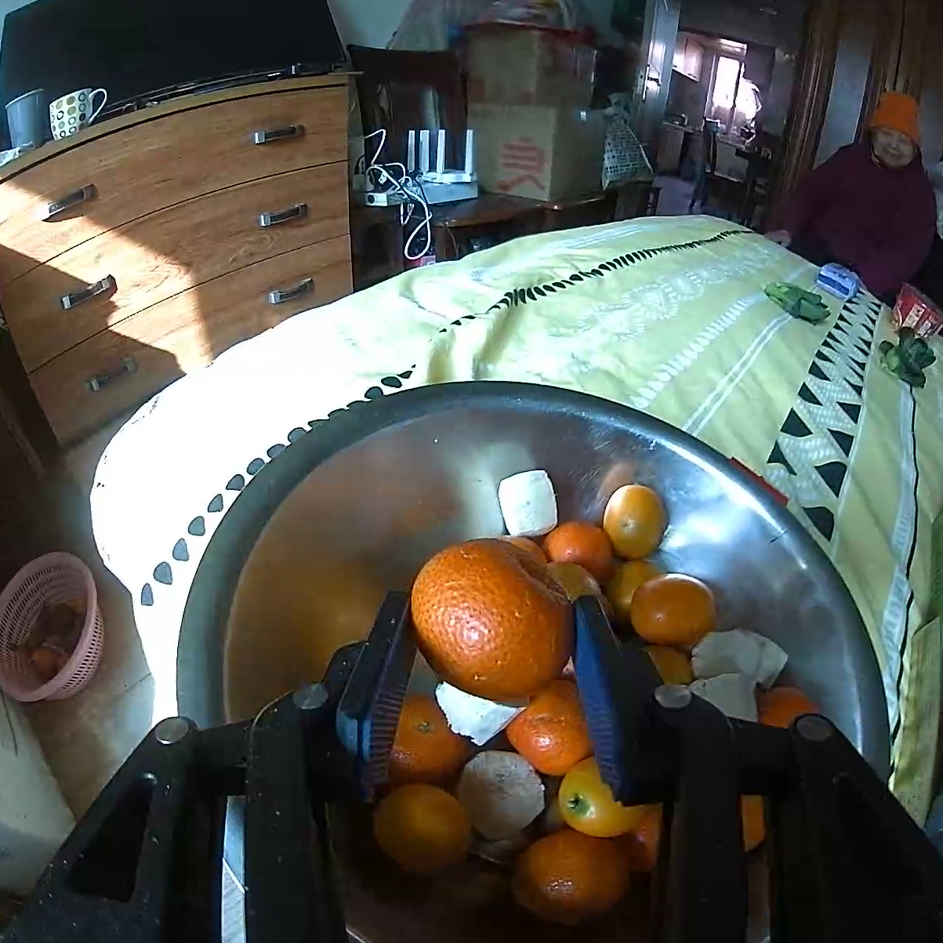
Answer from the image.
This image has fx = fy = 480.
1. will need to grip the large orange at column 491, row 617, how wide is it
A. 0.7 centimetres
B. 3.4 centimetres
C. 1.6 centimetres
B. 3.4 centimetres
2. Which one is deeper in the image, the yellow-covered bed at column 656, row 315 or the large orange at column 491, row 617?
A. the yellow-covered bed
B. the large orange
A. the yellow-covered bed
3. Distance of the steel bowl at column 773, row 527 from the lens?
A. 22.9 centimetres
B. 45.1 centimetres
A. 22.9 centimetres
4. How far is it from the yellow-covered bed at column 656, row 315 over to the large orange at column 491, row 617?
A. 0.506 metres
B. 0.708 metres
A. 0.506 metres
